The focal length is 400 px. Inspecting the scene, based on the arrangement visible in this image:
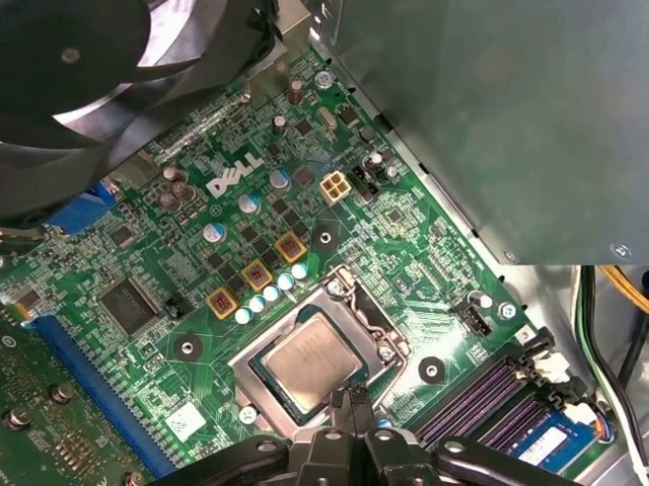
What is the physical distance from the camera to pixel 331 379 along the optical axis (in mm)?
169

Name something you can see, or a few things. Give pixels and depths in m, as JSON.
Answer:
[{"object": "green motherboard", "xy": [255, 254], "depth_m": 0.174}, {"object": "cpu", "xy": [311, 361], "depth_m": 0.168}]

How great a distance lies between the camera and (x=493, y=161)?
0.461 ft

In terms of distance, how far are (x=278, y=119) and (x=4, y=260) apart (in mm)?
129

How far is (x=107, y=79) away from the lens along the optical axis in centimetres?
8.9

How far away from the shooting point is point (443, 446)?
10.1 centimetres

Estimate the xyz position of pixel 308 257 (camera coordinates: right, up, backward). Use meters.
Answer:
(-0.007, -0.004, -0.176)

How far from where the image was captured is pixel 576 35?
84 millimetres

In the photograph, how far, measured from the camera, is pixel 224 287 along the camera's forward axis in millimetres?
169

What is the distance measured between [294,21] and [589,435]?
0.195m

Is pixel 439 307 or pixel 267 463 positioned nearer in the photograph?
pixel 267 463

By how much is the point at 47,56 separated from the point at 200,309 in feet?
0.379

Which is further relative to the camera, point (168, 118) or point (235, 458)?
point (168, 118)

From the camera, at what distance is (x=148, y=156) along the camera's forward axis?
16.3 centimetres

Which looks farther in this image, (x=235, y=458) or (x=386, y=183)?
(x=386, y=183)

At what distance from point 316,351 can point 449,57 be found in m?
0.120

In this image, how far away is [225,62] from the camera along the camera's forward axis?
0.119 meters

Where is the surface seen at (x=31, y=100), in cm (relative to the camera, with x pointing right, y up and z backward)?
(-6.0, 3.0, -8.1)
